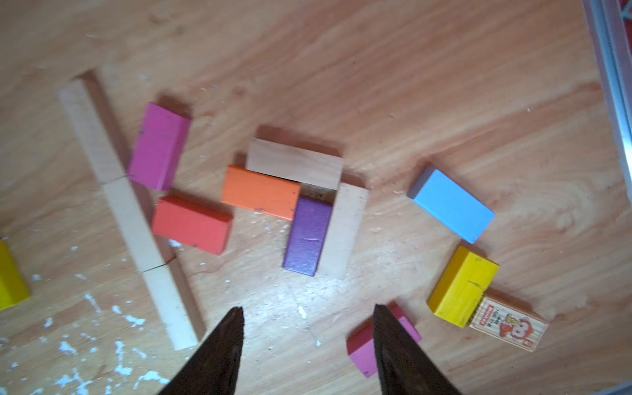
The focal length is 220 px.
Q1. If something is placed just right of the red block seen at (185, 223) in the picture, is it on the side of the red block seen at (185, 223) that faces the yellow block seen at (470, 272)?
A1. yes

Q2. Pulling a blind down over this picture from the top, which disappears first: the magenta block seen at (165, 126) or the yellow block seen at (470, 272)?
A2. the magenta block

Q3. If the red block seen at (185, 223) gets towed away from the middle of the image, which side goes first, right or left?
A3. left

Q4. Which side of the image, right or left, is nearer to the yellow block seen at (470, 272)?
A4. right

